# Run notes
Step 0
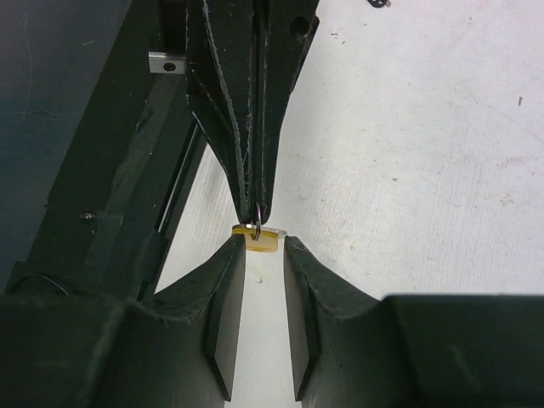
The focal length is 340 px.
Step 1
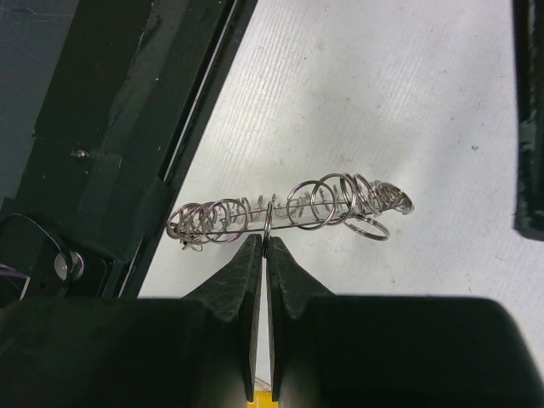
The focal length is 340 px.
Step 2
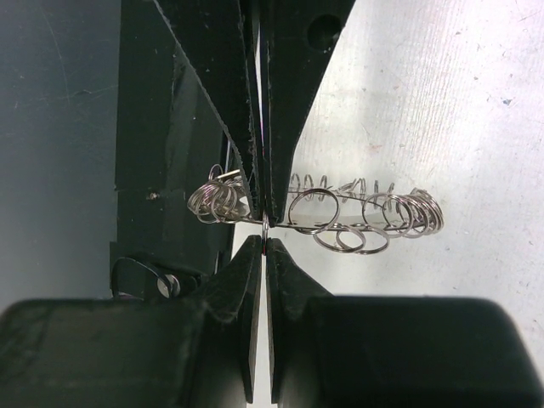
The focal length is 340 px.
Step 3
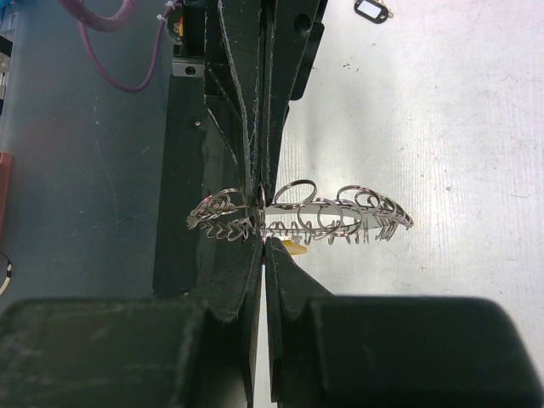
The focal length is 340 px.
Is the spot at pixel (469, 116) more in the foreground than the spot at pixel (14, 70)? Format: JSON {"value": true}
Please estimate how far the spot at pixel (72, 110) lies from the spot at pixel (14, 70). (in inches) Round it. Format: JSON {"value_in": 7}
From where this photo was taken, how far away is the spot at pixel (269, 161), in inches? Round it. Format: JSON {"value_in": 6}
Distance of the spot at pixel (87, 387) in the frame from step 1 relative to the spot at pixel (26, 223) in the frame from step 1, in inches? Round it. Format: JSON {"value_in": 14}
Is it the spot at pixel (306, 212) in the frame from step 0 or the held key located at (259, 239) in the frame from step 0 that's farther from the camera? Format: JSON {"value": "spot at pixel (306, 212) in the frame from step 0"}
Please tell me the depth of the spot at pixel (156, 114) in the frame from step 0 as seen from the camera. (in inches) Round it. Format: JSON {"value_in": 16}
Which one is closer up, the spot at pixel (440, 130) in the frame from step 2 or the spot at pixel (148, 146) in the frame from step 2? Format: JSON {"value": "spot at pixel (440, 130) in the frame from step 2"}
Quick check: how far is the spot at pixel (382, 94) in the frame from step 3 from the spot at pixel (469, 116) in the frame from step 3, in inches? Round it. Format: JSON {"value_in": 4}
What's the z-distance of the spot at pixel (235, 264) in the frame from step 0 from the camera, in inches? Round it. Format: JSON {"value_in": 5}
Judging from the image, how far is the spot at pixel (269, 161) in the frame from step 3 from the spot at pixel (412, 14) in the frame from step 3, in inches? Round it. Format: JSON {"value_in": 15}
